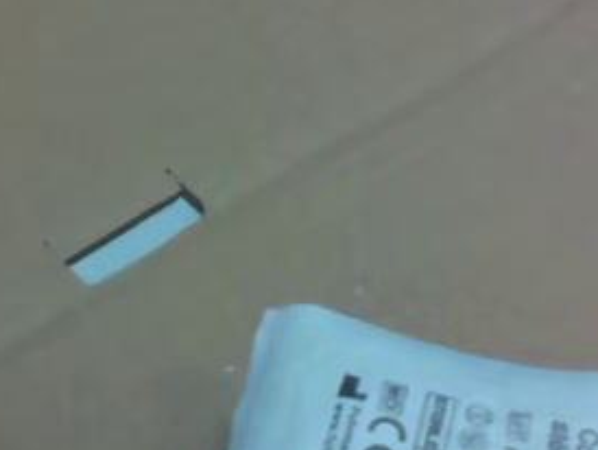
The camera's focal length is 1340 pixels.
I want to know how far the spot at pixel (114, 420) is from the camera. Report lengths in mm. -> about 210 millimetres
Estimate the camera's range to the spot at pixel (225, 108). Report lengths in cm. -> about 25.9 centimetres
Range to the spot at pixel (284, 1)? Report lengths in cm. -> about 28.1 centimetres
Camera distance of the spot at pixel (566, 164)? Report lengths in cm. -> about 25.5 centimetres
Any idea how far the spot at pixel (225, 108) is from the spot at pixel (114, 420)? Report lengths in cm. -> about 7.4 centimetres
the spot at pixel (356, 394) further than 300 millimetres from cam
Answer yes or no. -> no
